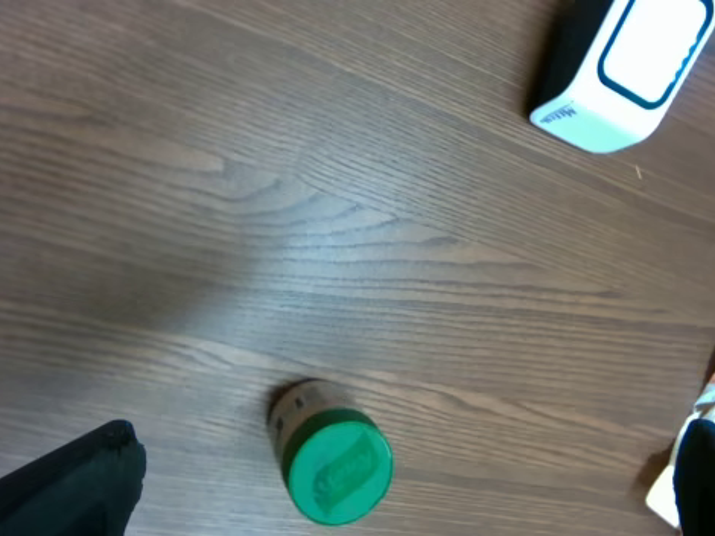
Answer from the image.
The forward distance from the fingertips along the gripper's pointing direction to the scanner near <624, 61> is 316 millimeters.
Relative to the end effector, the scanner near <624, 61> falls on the right.
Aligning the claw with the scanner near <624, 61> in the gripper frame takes 174 millimeters right and 55 millimeters up.
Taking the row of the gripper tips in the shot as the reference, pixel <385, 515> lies below it.
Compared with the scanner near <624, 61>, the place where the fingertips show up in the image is lower.
